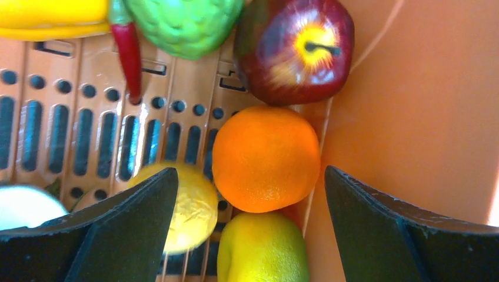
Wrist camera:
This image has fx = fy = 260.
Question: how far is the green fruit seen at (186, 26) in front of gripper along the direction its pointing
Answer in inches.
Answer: Something like 2.1 inches.

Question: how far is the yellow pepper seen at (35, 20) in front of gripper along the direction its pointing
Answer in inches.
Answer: Something like 2.2 inches.

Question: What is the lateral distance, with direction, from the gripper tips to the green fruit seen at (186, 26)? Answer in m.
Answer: About 0.034 meters left.

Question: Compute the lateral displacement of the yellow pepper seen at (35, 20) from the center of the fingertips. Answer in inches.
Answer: Roughly 4.5 inches left for the yellow pepper seen at (35, 20).

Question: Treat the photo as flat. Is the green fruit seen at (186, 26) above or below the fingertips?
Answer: In the photo, the green fruit seen at (186, 26) is above the fingertips.

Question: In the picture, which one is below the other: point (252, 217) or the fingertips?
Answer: Point (252, 217) appears below the fingertips in the picture.

